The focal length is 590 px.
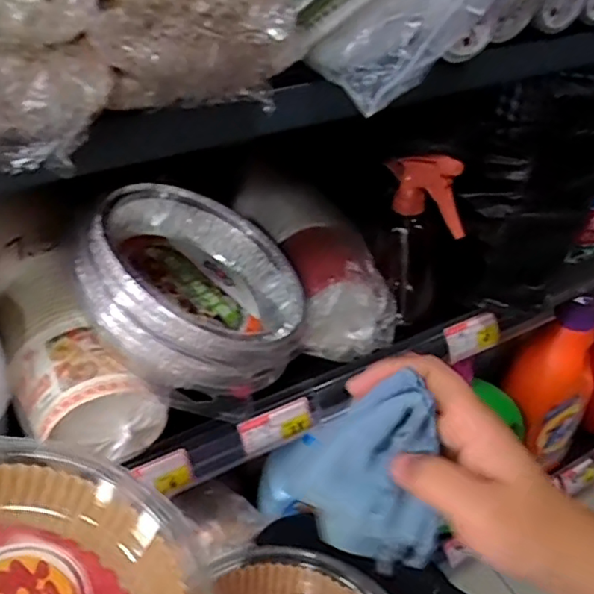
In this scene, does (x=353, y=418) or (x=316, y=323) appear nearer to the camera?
(x=353, y=418)

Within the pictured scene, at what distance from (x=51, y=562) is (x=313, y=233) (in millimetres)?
364

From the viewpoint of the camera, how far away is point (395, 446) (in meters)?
0.298

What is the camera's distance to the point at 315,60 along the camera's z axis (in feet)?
1.282

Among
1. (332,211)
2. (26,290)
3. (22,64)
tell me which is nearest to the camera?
(22,64)

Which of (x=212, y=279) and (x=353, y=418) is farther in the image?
(x=212, y=279)

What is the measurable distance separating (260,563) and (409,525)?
19.1cm

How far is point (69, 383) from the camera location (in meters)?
0.440

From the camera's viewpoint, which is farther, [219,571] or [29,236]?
[29,236]

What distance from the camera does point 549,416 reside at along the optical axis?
0.833 meters

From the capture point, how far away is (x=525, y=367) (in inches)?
33.02

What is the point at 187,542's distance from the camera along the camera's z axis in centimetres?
63.0

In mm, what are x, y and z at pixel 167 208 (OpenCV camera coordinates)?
(-115, -79, 522)

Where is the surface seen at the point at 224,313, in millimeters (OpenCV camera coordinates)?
(-63, 15, 507)

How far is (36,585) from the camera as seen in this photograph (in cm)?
33.1

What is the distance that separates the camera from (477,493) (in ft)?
0.904

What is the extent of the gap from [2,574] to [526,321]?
56.3cm

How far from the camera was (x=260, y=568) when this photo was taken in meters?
0.458

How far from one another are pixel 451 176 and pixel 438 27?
157 millimetres

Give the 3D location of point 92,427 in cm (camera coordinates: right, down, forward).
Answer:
(-15.8, 10.1, 45.4)

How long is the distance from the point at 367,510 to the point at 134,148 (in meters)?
0.256

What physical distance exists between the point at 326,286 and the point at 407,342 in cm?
13.7

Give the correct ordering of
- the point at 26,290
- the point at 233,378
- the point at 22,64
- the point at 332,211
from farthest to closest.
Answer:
the point at 332,211 > the point at 26,290 > the point at 233,378 > the point at 22,64
